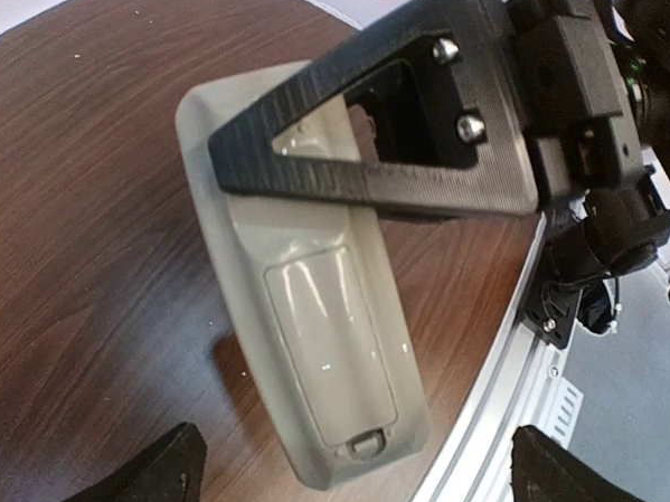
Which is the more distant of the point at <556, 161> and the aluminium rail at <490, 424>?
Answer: aluminium rail at <490, 424>
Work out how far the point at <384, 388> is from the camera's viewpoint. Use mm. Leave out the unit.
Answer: 100
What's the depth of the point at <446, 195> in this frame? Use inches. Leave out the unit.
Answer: 3.4
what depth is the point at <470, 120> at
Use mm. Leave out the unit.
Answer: 83
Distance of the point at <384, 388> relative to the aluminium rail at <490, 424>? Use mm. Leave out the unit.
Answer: 234
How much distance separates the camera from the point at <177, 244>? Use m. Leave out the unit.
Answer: 0.272
